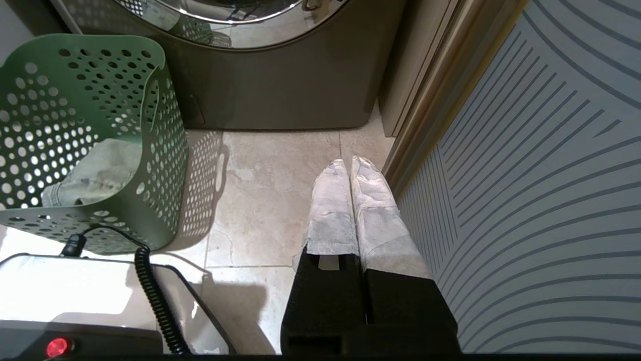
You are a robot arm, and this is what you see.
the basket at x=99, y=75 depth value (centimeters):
70.0
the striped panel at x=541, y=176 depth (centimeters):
23.0
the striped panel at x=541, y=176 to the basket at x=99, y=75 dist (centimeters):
82.6
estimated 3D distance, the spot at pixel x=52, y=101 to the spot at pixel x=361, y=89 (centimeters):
67.7
